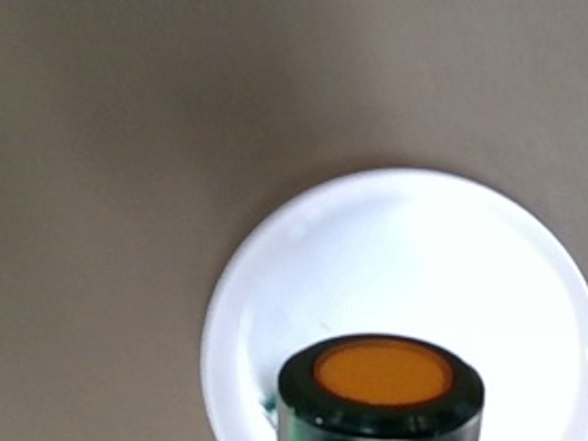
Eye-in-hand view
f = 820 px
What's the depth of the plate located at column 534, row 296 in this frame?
Roughly 36.6 cm.
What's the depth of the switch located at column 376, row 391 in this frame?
Roughly 13.1 cm.
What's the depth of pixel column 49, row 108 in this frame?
Roughly 39.4 cm.
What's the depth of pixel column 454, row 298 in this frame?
Roughly 37.4 cm.
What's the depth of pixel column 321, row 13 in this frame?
Roughly 37.2 cm.
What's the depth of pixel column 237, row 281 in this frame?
Roughly 37.8 cm.
